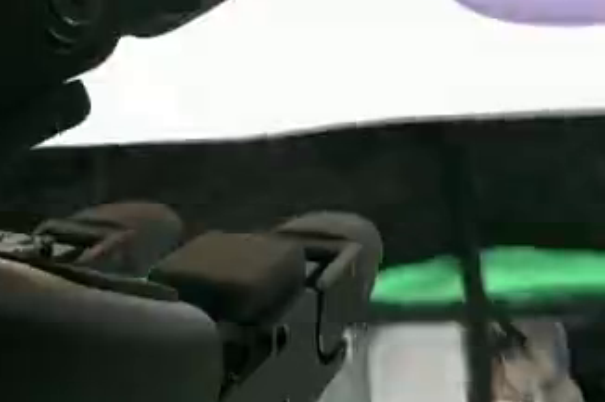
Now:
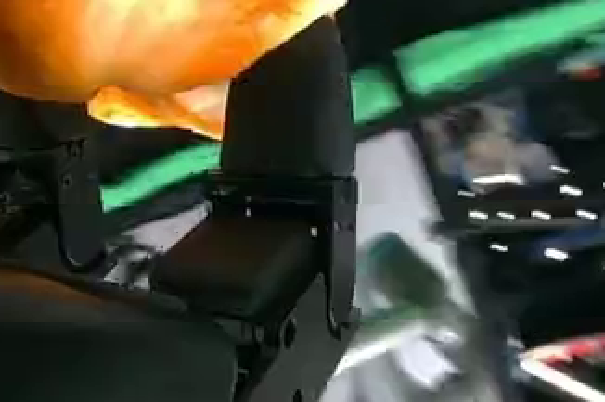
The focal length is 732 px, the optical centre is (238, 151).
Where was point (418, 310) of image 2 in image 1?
out of view
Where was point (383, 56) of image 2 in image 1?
[469, 251]
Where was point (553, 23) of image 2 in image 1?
out of view
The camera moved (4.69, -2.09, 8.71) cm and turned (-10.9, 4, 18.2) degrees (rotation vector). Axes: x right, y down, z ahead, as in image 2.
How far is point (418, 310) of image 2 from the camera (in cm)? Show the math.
In image 1: out of view, so can't triangulate
Depth ≈ 124.6 cm
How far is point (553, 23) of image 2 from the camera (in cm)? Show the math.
In image 1: out of view, so can't triangulate
Depth ≈ 83.6 cm
